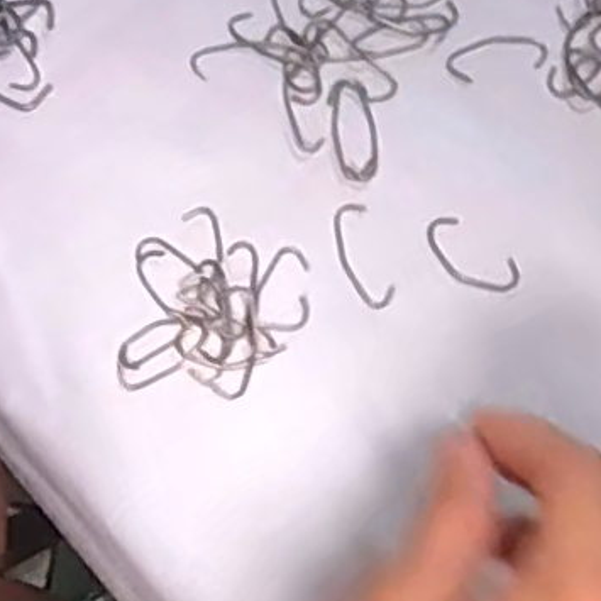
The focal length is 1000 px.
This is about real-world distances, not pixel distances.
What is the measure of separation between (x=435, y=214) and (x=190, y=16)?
4.39 inches

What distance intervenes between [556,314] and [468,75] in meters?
0.09

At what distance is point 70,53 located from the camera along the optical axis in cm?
34.5

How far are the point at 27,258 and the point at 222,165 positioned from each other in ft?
0.24

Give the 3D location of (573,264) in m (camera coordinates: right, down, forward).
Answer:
(0.092, -0.012, 0.346)

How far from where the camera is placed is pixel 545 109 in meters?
0.36

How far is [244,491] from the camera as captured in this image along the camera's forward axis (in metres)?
0.33

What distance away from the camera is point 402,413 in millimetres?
332

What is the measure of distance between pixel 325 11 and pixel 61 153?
108 millimetres

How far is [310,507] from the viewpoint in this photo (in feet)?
1.08

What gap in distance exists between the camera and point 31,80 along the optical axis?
0.34m

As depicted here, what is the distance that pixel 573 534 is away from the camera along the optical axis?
0.782ft

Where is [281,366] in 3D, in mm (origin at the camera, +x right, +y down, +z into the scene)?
(-6, 21, 332)

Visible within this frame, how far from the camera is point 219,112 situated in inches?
13.52

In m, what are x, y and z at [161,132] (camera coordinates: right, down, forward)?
(-0.048, -0.058, 0.340)

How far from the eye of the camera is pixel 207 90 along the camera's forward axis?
344mm

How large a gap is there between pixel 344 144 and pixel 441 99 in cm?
3.9

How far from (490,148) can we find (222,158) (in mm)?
94
